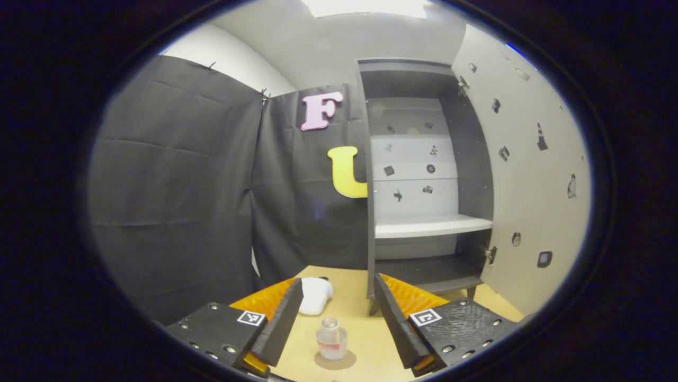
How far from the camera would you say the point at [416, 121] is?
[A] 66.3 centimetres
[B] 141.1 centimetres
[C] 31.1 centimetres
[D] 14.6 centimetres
A

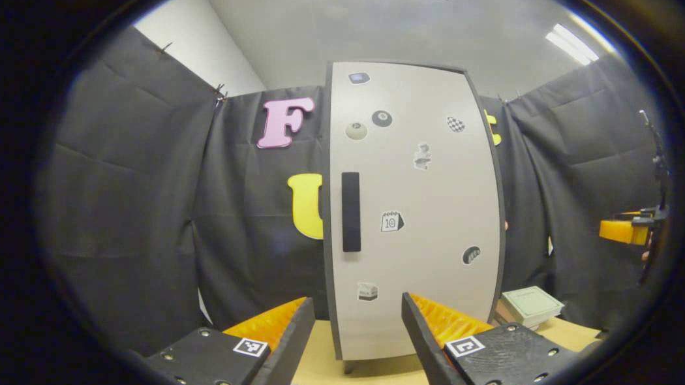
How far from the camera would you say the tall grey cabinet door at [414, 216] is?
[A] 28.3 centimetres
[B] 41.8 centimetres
B

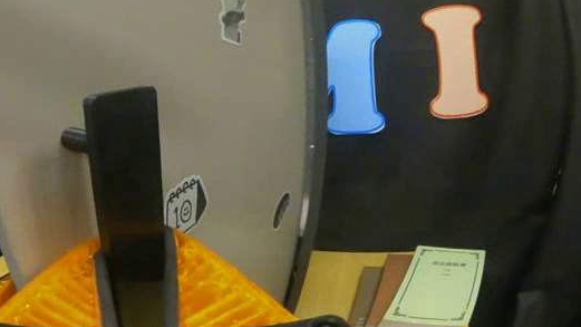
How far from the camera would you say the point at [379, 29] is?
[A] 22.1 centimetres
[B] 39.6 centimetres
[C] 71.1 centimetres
C

